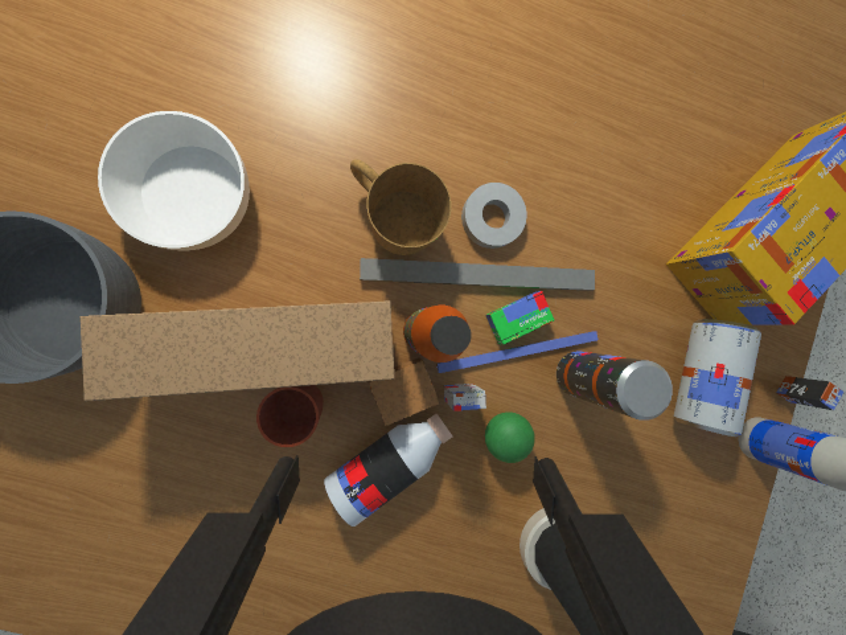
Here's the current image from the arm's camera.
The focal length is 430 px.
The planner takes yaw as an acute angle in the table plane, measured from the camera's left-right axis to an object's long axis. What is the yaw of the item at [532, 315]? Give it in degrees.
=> 24
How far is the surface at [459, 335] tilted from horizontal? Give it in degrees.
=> 0
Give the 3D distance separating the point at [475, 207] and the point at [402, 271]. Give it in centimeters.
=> 10.8
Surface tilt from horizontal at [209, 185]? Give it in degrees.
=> 0
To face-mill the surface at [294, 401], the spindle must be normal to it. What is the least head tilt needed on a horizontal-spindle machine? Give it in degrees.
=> 90
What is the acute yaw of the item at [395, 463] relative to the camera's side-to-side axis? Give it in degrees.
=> 35
